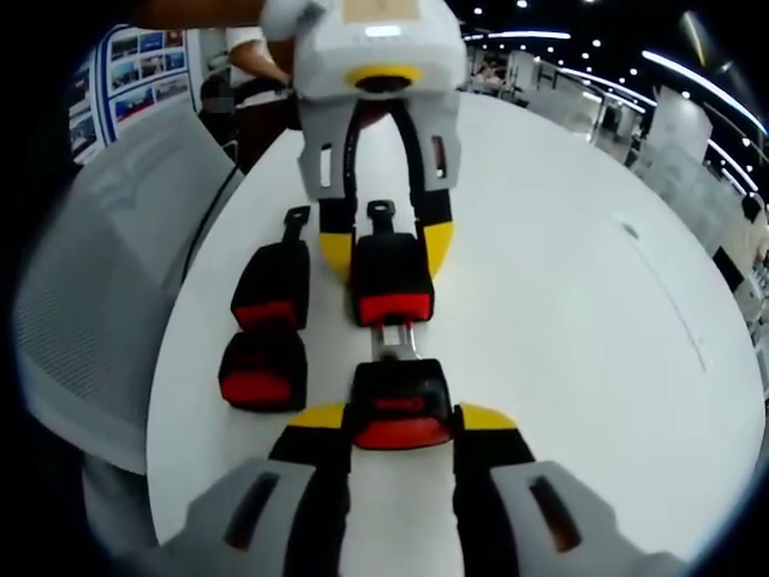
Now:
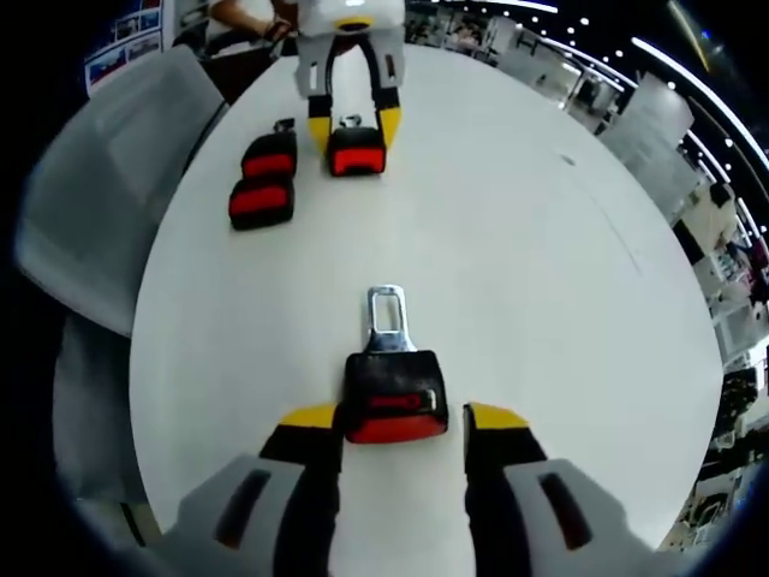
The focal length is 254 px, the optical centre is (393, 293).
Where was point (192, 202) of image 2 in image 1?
[189, 332]
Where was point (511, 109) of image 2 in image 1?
[559, 164]
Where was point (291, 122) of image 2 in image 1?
[306, 213]
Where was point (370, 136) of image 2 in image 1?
[405, 262]
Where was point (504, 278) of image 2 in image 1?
[566, 462]
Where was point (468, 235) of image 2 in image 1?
[532, 409]
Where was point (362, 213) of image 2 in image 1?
hidden
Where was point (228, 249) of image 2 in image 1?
[230, 424]
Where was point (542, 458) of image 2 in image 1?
on the gripper
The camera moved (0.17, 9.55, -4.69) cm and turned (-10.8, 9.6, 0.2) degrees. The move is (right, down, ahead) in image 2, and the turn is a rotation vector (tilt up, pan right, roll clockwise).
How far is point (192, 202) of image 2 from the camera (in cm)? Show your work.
In image 1: (189, 332)
Lens distortion: too large to triangulate
Depth by eye ≈ 18.1 cm
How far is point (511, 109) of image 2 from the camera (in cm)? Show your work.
In image 1: (559, 164)
Lens distortion: too large to triangulate
Depth by eye ≈ 46.1 cm
